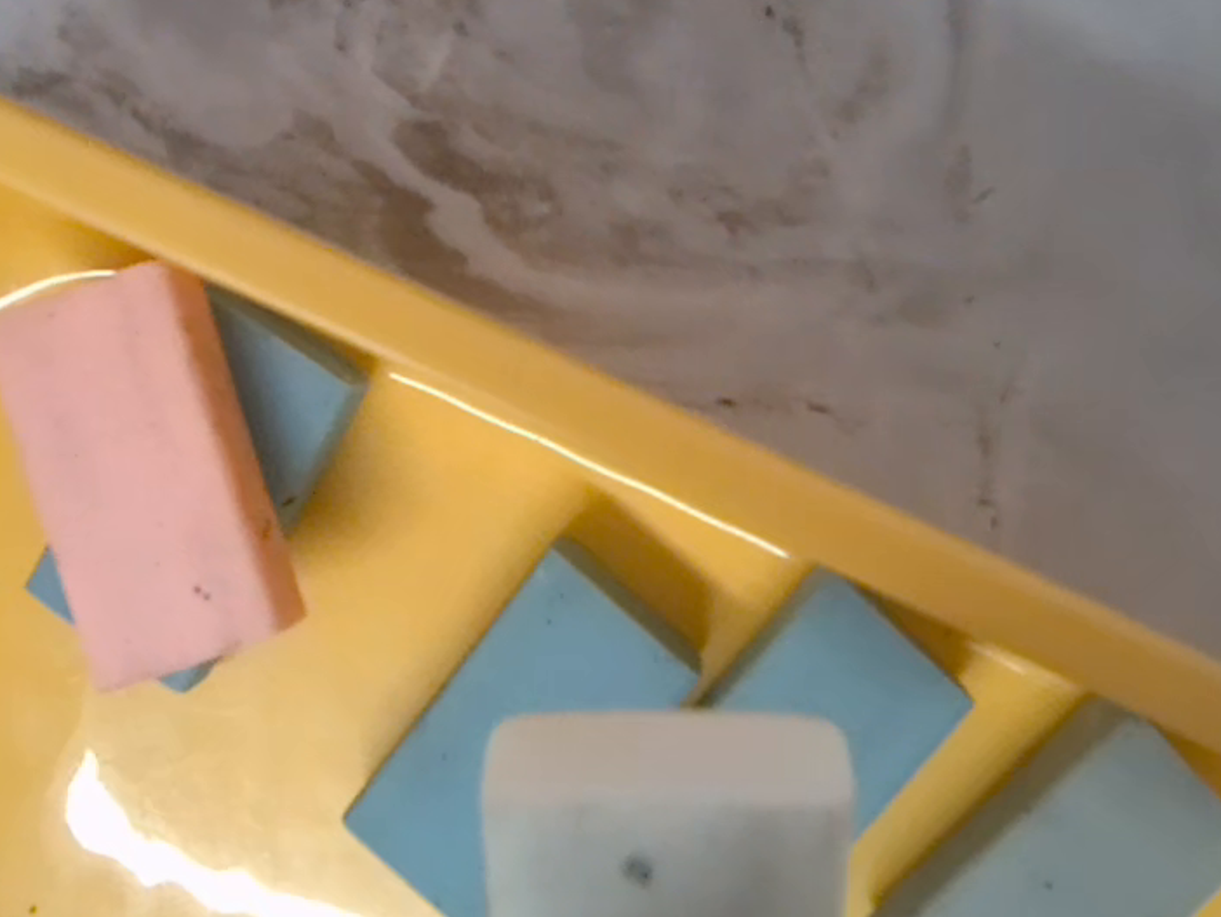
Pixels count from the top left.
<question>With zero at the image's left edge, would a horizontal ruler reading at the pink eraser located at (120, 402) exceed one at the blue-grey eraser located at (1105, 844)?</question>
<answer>no</answer>
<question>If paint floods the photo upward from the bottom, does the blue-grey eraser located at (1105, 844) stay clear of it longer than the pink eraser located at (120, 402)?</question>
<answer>no</answer>
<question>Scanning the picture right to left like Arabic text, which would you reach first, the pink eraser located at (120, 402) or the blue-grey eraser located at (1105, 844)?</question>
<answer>the blue-grey eraser</answer>
